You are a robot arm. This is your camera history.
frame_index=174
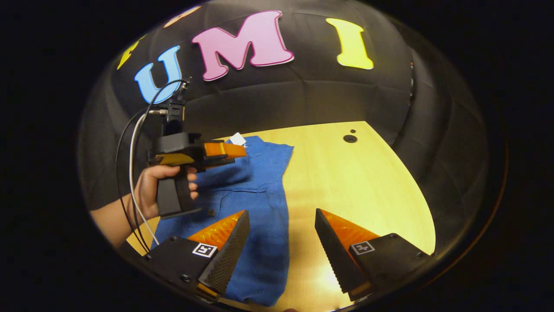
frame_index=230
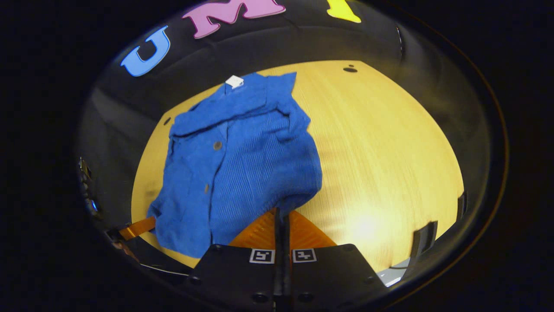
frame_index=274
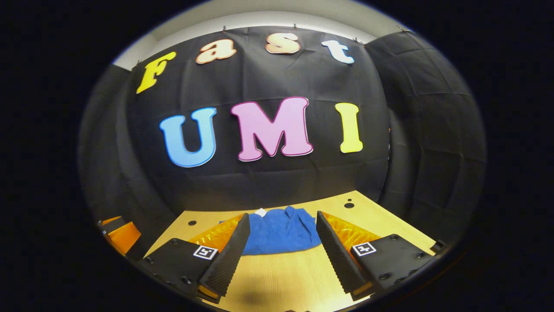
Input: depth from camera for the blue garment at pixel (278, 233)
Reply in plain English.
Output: Depth: 523 mm.
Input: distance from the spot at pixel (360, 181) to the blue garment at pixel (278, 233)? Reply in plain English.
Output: Straight line: 625 mm.
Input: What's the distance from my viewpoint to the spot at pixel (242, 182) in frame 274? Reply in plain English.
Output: I'd estimate 682 mm.
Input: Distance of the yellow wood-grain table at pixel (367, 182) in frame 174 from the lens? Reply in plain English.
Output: It's about 314 mm away.
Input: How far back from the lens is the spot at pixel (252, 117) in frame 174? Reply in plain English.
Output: That's 592 mm.
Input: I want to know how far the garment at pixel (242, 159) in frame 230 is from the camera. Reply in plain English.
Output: It's about 262 mm away.
